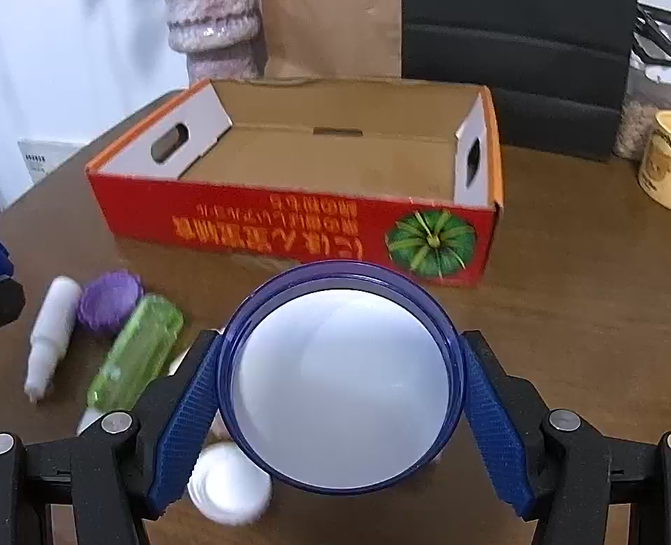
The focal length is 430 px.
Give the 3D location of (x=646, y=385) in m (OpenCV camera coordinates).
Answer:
(0.195, 0.078, 0.213)

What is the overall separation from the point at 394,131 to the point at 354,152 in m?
0.055

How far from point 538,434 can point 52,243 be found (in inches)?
17.07

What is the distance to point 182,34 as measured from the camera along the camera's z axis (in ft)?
1.551

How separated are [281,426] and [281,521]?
11.4 centimetres

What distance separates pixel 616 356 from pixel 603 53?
30.6cm

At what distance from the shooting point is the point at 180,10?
449 mm

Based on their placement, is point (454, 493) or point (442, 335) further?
point (454, 493)

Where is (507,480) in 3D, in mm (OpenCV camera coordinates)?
(33, 41, 72)

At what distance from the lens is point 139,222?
13.17 inches

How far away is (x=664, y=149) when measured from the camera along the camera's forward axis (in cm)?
31.4

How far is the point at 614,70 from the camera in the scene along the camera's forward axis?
0.336 m

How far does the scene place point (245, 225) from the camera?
0.983 ft

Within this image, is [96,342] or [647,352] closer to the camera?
[647,352]

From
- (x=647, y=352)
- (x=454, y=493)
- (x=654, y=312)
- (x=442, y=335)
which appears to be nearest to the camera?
(x=442, y=335)

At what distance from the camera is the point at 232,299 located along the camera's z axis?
297mm

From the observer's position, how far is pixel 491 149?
0.962 ft

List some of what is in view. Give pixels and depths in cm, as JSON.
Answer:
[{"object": "green bottle", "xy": [136, 354], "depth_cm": 22.9}, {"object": "purple cap", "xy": [110, 299], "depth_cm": 27.7}, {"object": "wider blue-rimmed lid", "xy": [341, 389], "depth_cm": 11.3}, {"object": "white spray bottle", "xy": [52, 333], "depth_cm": 24.7}]
